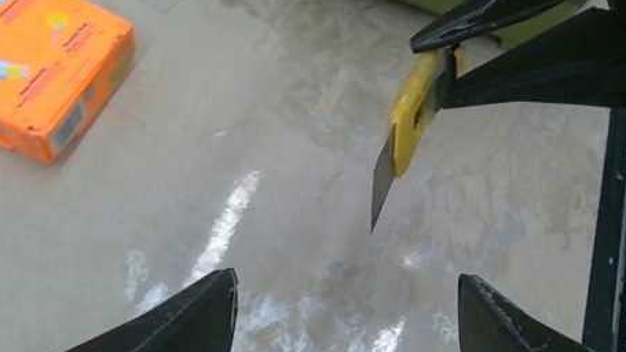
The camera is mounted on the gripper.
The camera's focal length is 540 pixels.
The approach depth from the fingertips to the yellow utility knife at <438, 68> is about 9.7 cm.
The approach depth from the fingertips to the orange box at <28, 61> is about 20.4 cm.
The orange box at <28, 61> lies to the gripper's left.
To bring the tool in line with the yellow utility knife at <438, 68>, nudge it right.
